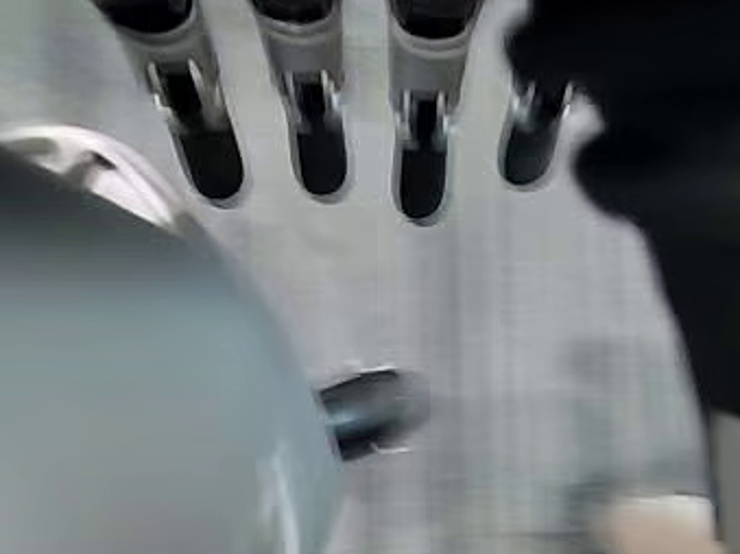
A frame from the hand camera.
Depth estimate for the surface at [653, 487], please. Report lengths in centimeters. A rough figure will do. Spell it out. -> Sixty-two centimetres
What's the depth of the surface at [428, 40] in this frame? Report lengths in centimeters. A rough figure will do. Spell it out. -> Fifteen centimetres
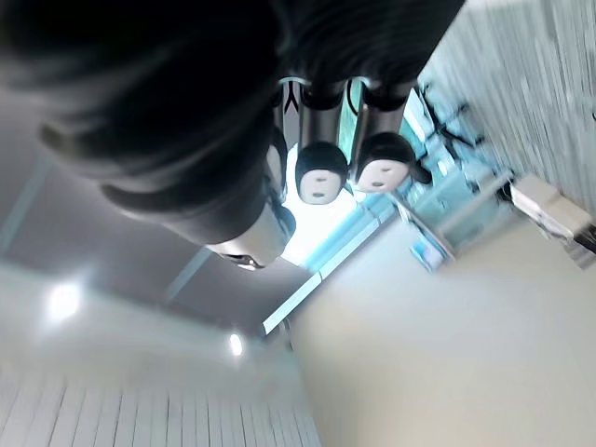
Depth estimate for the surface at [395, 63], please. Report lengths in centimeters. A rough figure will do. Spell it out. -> Eight centimetres
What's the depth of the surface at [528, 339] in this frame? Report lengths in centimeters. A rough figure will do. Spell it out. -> One hundred ninety-eight centimetres
